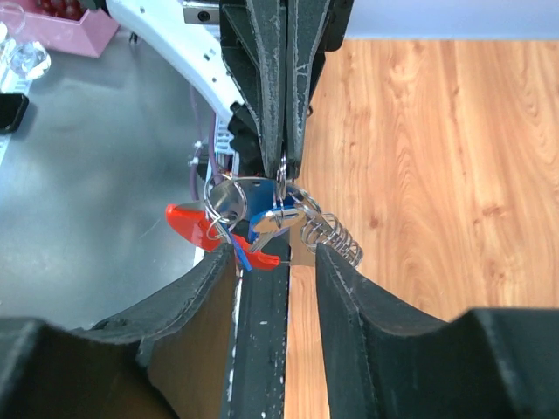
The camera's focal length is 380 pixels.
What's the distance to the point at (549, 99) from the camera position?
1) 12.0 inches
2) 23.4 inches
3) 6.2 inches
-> 2)
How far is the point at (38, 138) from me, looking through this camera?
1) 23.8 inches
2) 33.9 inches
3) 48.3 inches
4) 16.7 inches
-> 1)
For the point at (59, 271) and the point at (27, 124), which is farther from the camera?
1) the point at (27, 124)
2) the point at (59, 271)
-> 1)
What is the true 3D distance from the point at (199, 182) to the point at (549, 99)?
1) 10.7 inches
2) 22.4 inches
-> 2)
